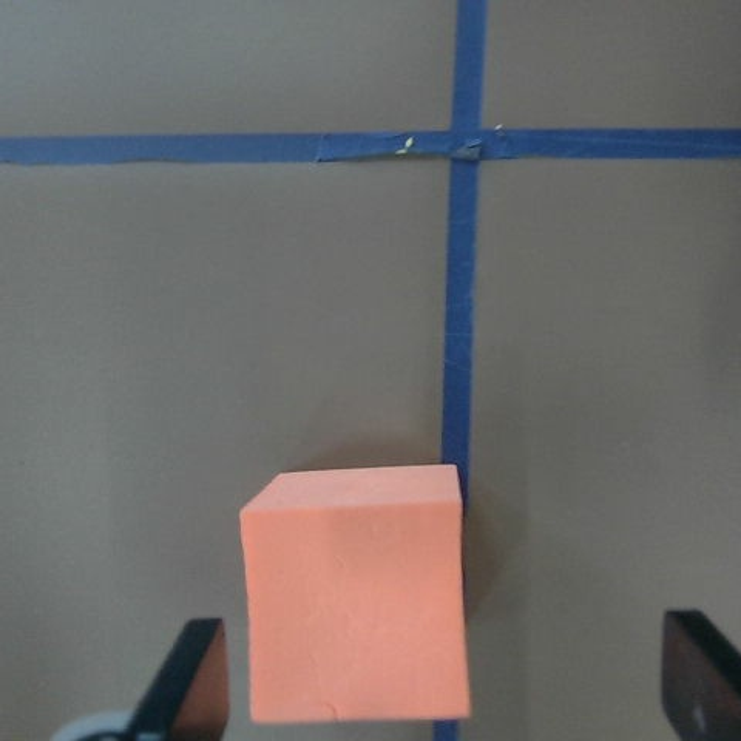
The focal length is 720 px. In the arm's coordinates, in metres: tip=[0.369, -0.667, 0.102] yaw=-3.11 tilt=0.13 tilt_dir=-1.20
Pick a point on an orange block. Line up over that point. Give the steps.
Orange block: pixel (354, 551)
Going straight down, the gripper lands at: (437, 592)
Offset right in the image ~ -0.022 m
Offset up in the image ~ 0.011 m
Image right, in the arm's axes = (cos(yaw), sin(yaw)) = (cos(-3.11), sin(-3.11)) = (-1.000, -0.032)
Image up, in the arm's axes = (-sin(yaw), cos(yaw)) = (0.032, -1.000)
Move = offset right * image right + offset up * image up = -0.022 * (-1.000, -0.032) + 0.011 * (0.032, -1.000) = (0.022, -0.010) m
Target = tip + move = (0.369, -0.667) + (0.022, -0.010) = (0.391, -0.677) m
Distance to move = sqrt(0.022**2 + (-0.010)**2) = 0.024 m
Lined up to begin with (within 0.02 m)? 0.024 >= 0.02, so no
